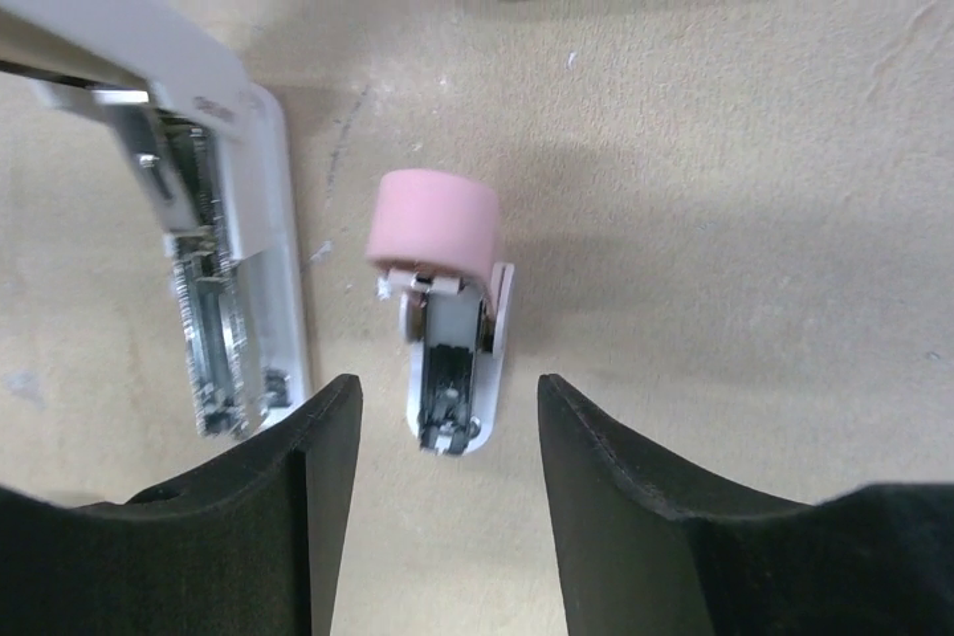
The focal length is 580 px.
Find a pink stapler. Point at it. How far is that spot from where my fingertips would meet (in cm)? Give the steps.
Where the fingertips would meet: at (448, 386), depth ≈ 15.0 cm
Pink stapler: at (433, 248), depth ≈ 9.3 cm
Ahead = object depth - fingertip depth = 9.3 - 15.0 = -5.7 cm
Right of the fingertips ≈ -0.2 cm
Down from the fingertips ≈ -2.8 cm
Total distance = √(ahead² + right² + down²) = √((-5.7)² + (-0.2)² + (-2.8)²) = 6.4 cm
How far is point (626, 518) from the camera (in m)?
0.074
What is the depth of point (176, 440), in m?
0.213
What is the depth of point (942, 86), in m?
0.131
